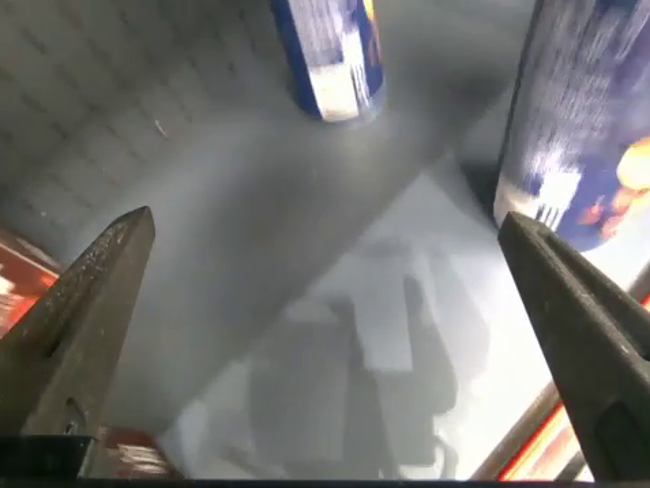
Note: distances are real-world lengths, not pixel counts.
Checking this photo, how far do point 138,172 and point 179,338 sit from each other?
133 mm

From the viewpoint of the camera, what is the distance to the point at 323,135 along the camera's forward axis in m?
0.31

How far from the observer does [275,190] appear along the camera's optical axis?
29.2cm

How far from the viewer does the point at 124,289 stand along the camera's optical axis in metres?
0.10

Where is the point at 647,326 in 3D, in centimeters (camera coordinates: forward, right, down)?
(8.6, 5.8, 1.5)

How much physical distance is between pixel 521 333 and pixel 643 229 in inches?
3.34

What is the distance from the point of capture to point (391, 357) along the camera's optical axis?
230 mm

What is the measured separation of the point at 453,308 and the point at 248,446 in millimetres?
125

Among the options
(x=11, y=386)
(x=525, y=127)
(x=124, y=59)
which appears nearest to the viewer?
(x=11, y=386)

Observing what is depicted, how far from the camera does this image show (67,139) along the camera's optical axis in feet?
0.89

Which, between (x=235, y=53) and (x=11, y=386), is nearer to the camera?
(x=11, y=386)

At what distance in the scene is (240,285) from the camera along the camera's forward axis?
26.3 centimetres

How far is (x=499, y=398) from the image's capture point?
214 mm

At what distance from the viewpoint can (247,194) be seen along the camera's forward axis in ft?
0.96

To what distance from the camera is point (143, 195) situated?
1.012 ft

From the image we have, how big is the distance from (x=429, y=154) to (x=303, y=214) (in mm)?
87

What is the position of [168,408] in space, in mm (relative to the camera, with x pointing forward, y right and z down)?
(235, -84, 88)

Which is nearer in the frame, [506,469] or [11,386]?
[11,386]

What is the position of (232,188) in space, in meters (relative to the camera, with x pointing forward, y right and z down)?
(0.297, -0.062, -0.037)

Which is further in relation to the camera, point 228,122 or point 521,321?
point 228,122

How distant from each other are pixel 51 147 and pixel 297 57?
6.30 inches

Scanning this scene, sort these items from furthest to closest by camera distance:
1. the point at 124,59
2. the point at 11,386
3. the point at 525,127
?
the point at 124,59
the point at 525,127
the point at 11,386

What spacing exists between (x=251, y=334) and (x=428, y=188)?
0.440 ft
